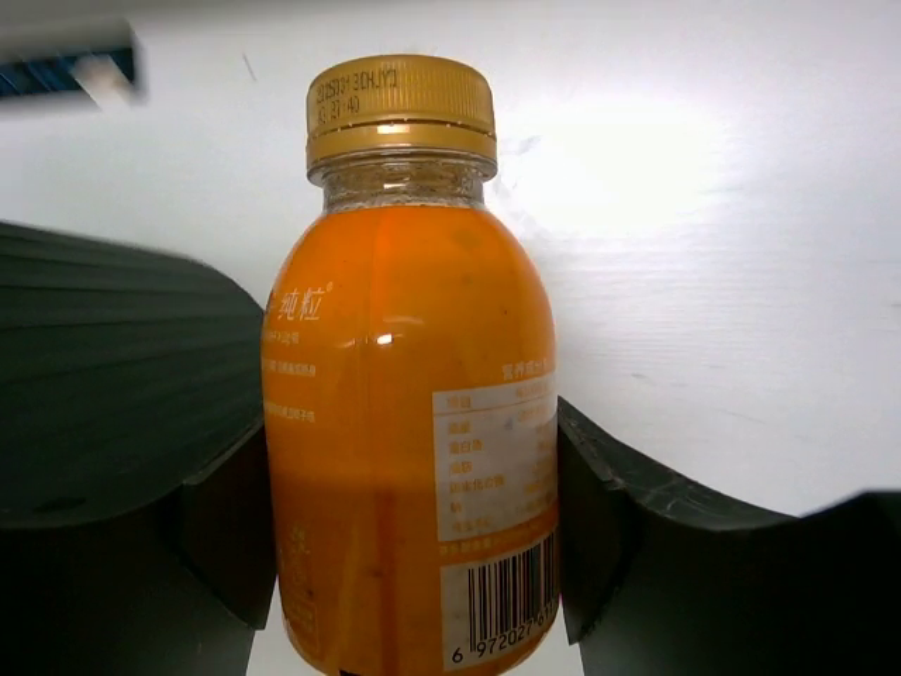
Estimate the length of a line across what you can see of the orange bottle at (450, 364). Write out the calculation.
True size ≈ 5.6 cm
Opposite edges: (262, 367), (555, 363)
Size in the image = √((555 − 262)² + (367 − 363)²) = 293 px
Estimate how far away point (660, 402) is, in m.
0.294
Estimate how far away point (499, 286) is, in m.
0.097
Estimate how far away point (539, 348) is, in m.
0.104
